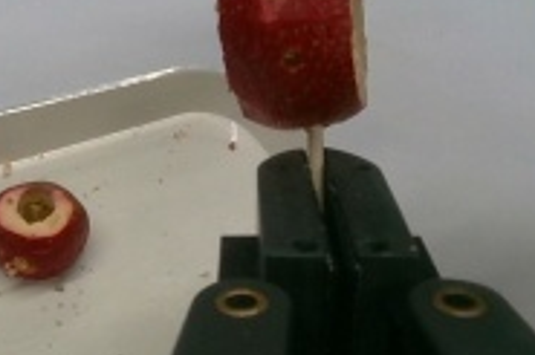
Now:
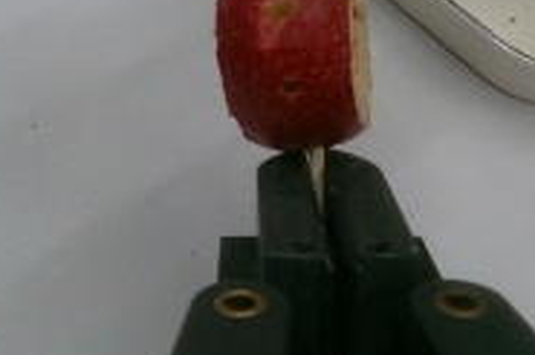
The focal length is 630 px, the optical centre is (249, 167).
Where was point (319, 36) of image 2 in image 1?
moved
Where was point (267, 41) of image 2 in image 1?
moved
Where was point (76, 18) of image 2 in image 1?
out of view
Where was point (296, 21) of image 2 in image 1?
moved
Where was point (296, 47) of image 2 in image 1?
moved
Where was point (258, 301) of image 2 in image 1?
on the gripper
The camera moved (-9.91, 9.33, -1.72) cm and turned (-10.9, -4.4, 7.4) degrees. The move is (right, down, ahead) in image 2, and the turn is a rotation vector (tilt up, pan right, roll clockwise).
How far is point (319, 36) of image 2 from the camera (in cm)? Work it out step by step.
Match in image 1: it moved, so can't triangulate
Estimated depth ≈ 7.9 cm
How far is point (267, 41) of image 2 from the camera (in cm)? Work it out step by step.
Match in image 1: it moved, so can't triangulate
Estimated depth ≈ 8.0 cm
